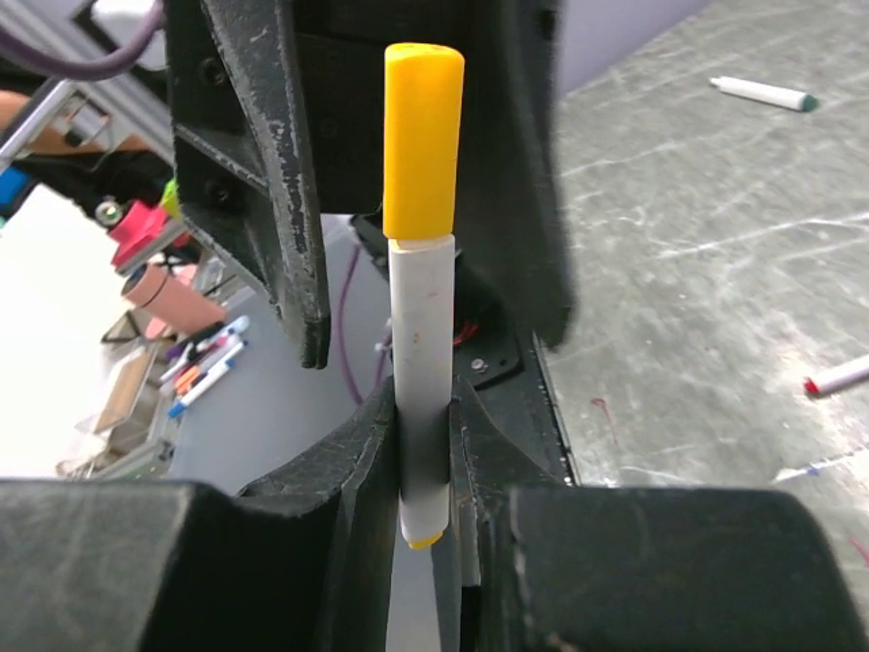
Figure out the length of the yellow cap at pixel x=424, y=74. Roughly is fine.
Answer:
0.03 metres
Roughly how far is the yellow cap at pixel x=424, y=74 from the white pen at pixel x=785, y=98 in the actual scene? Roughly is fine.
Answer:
0.49 metres
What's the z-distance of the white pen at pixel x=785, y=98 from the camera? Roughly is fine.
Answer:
0.44 metres
